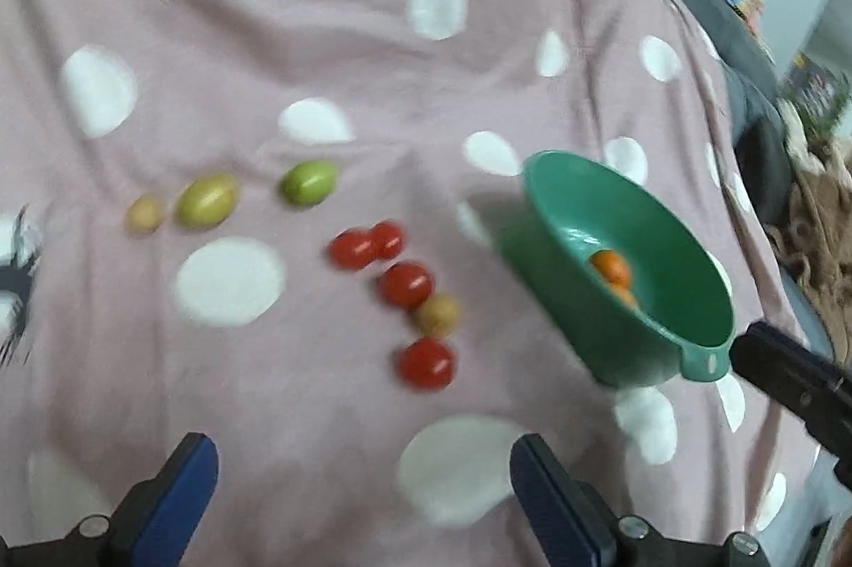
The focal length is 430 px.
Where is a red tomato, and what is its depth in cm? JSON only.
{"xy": [428, 364], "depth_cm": 22.7}
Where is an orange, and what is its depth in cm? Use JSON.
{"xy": [610, 264], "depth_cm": 30.2}
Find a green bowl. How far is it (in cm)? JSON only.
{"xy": [583, 207], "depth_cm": 35.6}
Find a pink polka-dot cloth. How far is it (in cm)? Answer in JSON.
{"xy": [101, 37], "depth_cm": 22.3}
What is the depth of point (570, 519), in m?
0.073
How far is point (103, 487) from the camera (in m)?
0.157
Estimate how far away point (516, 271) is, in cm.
26.9
